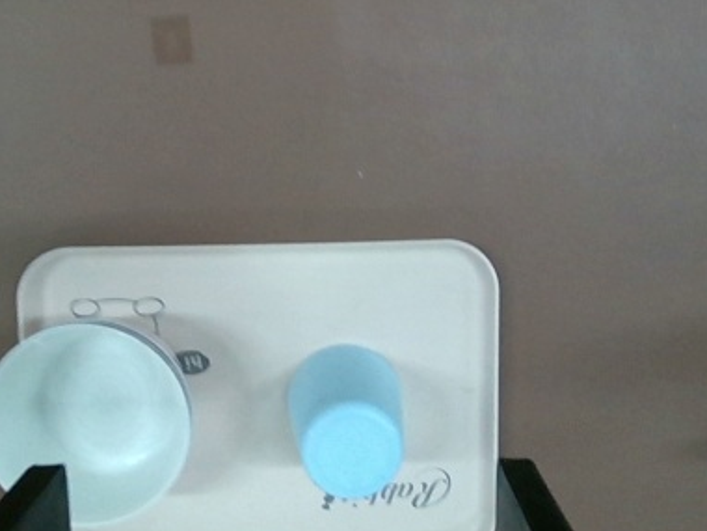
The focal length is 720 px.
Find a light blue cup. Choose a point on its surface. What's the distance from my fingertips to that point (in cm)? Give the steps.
Where the fingertips would meet: at (286, 474), depth ≈ 16.4 cm
Light blue cup: at (345, 390), depth ≈ 40.7 cm
Ahead = object depth - fingertip depth = 40.7 - 16.4 = 24.3 cm
Right of the fingertips ≈ 1.8 cm
Down from the fingertips ≈ 4.4 cm
Straight-line distance = √(ahead² + right² + down²) = √(24.3² + 1.8² + 4.4²) = 24.8 cm
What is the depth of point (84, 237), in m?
0.459
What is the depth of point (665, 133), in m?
0.473
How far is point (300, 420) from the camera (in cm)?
41.4
